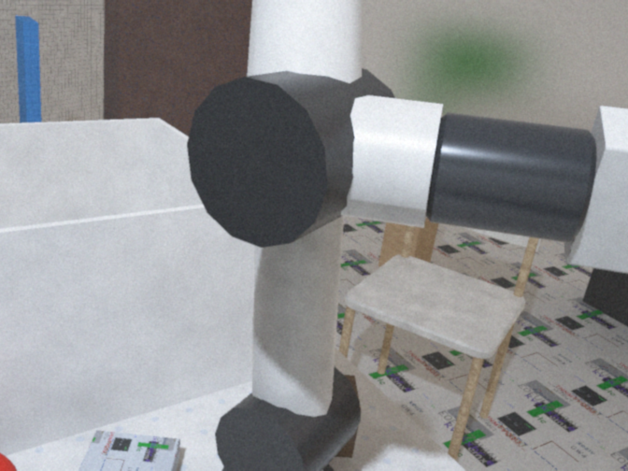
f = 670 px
Is the spot at pixel (x=178, y=328) farther from the camera than the spot at pixel (x=547, y=358), or is it the other way around?
A. the spot at pixel (x=178, y=328)
B. the spot at pixel (x=547, y=358)
Answer: B
What is the distance between the camera and the spot at pixel (x=330, y=26)?
A. 3.8in
B. 7.2in
C. 2.0in
D. 13.8in
Answer: D
What's the range from the camera to the spot at pixel (x=297, y=469)?
A. 54.8in
B. 19.4in
C. 32.6in
D. 92.1in
Answer: B
For this image, is the spot at pixel (x=137, y=35) less than 130in away from the camera?
A. Yes
B. No
Answer: A
How far away does the spot at pixel (x=222, y=378) sit from the point where this was shot?
A. 28.7in
B. 42.1in
Answer: A
